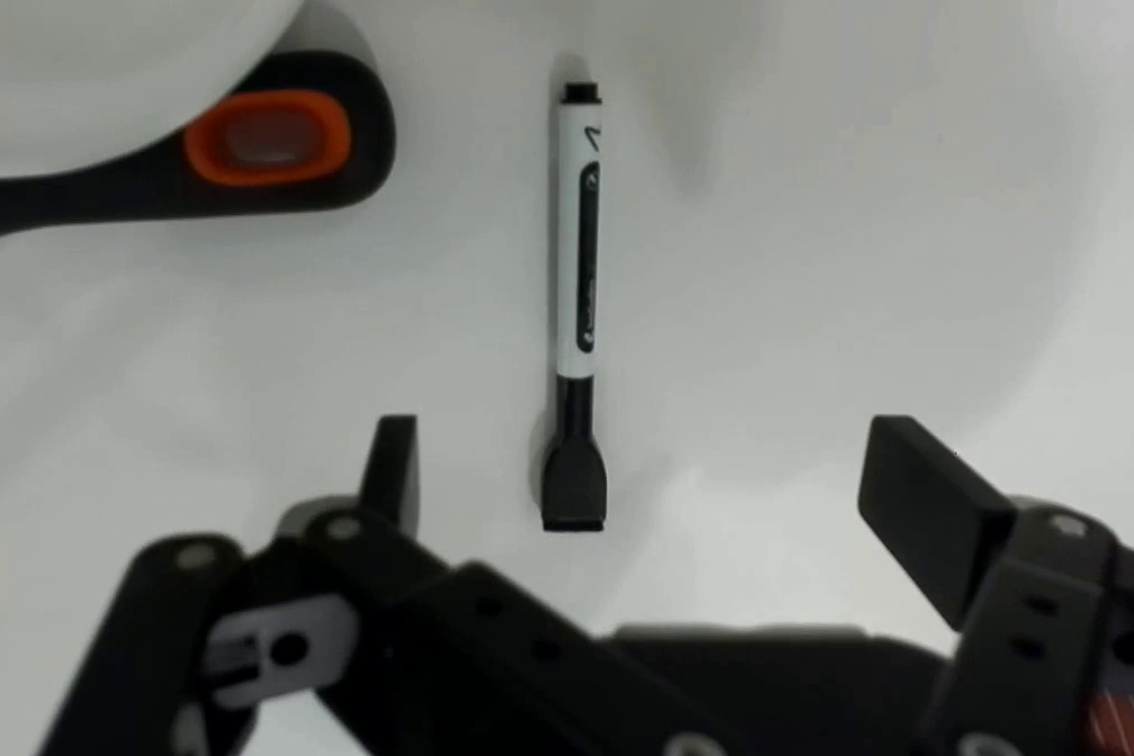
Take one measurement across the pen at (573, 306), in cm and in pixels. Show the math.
True size ~ 12.1 cm
Edge pixels: (573, 83), (573, 530)
Size in the image = 530 - 83 = 447 px
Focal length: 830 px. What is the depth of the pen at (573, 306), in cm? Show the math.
Distance from the camera = focal length * true size / size in the image = 830 * 12.1 / 447 = 22.5 cm
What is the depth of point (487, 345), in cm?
22.6
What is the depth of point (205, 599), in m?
0.10
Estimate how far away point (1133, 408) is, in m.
0.23
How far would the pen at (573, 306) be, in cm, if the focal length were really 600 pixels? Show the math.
Distance from the camera = focal length * true size / size in the image = 600 * 12.1 / 447 = 16.2 cm
